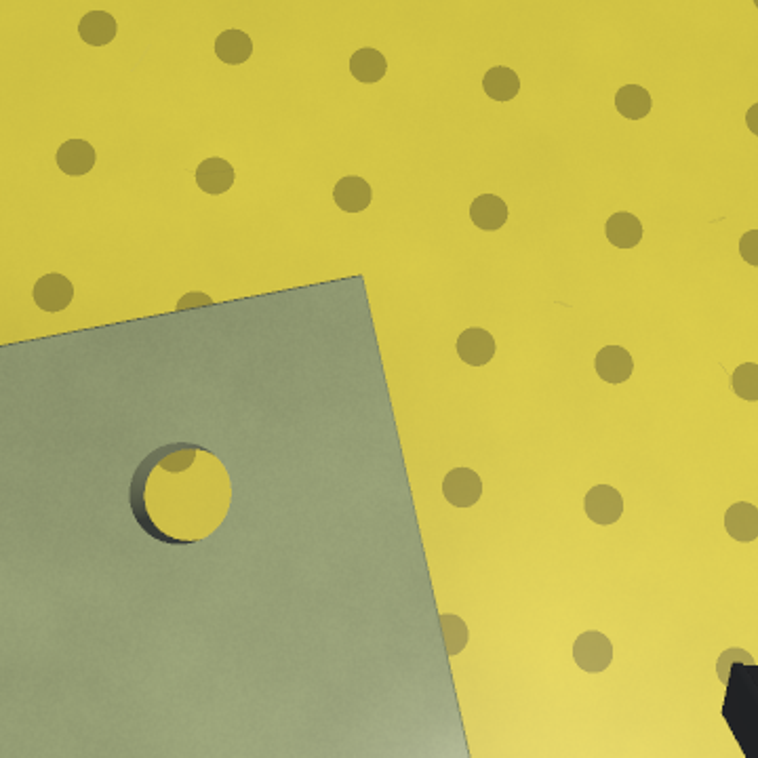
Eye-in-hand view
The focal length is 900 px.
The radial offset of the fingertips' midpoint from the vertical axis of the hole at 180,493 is 33mm.
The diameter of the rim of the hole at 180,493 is 20mm.
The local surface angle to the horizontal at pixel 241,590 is 0°.
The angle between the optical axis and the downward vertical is 10°.
